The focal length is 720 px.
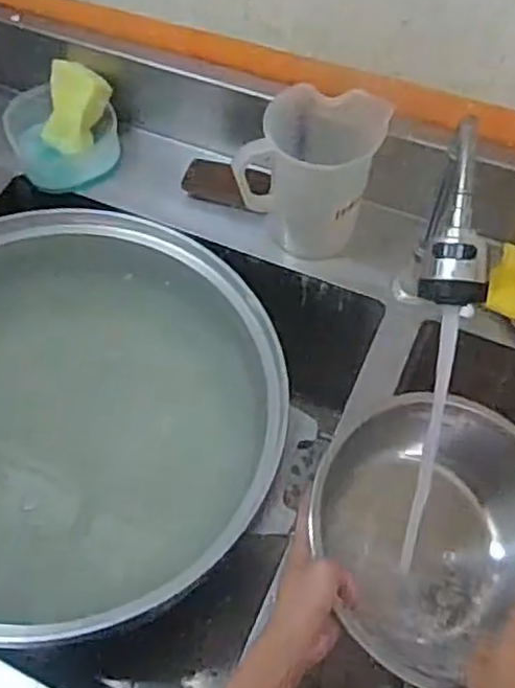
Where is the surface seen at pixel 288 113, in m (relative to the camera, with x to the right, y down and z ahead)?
(0.031, -0.242, 0.756)

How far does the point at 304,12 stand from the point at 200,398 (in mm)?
435

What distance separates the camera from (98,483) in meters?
0.820

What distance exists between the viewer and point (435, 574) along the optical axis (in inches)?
26.01

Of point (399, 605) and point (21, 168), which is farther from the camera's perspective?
point (21, 168)

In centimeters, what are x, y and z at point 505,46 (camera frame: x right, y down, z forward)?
(22.9, -27.7, 68.8)

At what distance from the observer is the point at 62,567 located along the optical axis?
793mm

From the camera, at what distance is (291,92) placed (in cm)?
75.3

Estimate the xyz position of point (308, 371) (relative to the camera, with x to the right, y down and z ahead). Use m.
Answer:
(0.058, 0.032, 0.849)

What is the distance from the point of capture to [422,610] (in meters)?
0.633

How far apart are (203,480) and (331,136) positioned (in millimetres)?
417

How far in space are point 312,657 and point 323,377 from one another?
1.217 feet

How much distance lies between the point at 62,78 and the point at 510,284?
58.3cm

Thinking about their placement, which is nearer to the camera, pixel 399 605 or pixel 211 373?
pixel 399 605

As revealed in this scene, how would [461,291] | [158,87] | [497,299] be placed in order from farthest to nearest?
[158,87] > [497,299] > [461,291]

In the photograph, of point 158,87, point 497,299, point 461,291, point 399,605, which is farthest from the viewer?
point 158,87

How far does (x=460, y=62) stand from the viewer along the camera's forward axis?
0.718m

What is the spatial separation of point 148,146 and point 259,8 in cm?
22.9

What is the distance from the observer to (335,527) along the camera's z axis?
0.650 metres

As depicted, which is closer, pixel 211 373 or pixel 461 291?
pixel 461 291

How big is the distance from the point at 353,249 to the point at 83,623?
0.499m

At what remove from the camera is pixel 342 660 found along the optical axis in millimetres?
824

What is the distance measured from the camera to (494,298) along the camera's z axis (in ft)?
2.615
